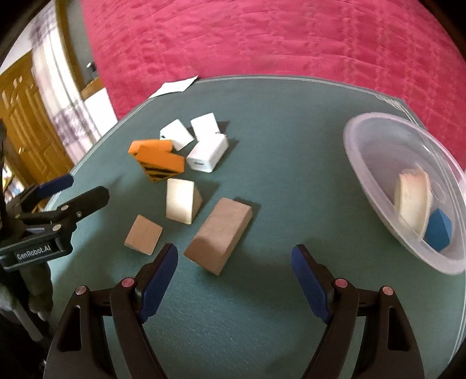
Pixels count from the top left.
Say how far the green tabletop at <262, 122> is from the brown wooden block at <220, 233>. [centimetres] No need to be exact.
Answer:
About 18 cm apart.
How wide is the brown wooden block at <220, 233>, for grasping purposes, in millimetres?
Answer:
Just about 31 mm.
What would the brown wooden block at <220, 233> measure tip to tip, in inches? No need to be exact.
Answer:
2 in or so.
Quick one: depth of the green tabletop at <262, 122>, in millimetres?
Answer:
Estimated at 243 mm.
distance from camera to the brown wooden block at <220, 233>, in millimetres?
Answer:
The depth is 132 mm.
